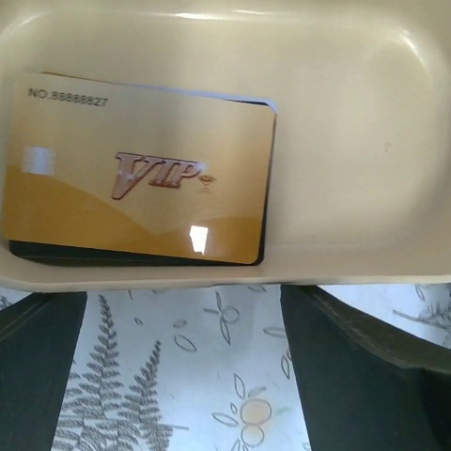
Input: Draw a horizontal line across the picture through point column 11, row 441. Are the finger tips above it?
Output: Yes.
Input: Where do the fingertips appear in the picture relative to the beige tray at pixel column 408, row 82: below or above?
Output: The fingertips appear below the beige tray at pixel column 408, row 82 in the picture.
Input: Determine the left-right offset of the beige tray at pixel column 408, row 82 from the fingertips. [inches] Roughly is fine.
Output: It's 3 in right.
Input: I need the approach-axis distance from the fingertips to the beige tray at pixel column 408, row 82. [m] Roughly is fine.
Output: Around 0.07 m forward.
